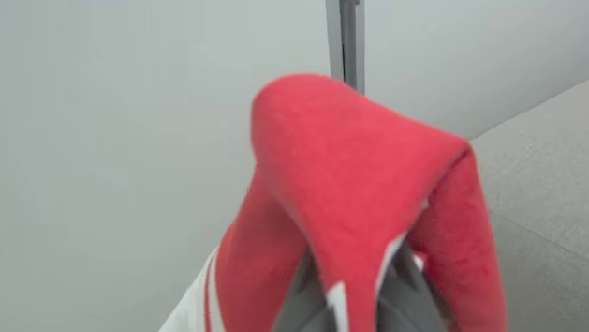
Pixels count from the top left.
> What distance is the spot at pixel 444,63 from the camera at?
Approximately 0.845 metres
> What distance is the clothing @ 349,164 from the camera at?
Approximately 0.084 metres
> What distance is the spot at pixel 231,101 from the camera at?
Approximately 0.629 metres
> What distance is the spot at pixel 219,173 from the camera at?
Approximately 0.660 metres
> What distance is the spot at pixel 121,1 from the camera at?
Approximately 0.512 metres
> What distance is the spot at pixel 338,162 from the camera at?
Approximately 0.084 metres
